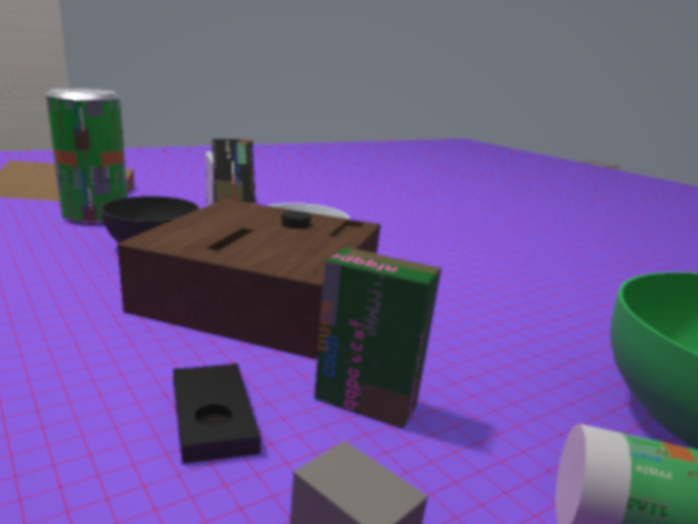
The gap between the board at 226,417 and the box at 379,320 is 3.6 centimeters.
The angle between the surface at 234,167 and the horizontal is 64°.
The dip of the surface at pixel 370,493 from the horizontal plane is 0°.
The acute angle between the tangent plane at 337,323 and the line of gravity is 0°.
